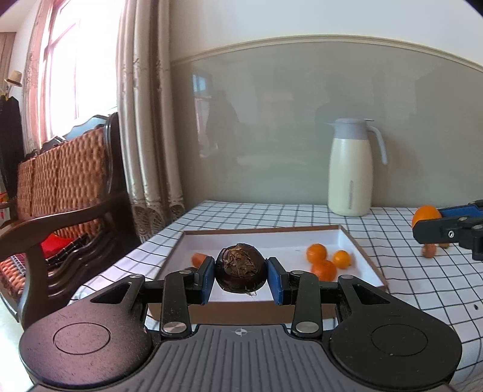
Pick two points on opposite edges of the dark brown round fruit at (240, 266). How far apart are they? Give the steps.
Real size ≈ 3.4 cm
Endpoints: (240, 243), (240, 293)
Size in pixels = 293 - 243 = 50 px
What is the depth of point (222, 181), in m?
0.80
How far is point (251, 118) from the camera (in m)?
0.70
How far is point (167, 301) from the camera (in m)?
0.08
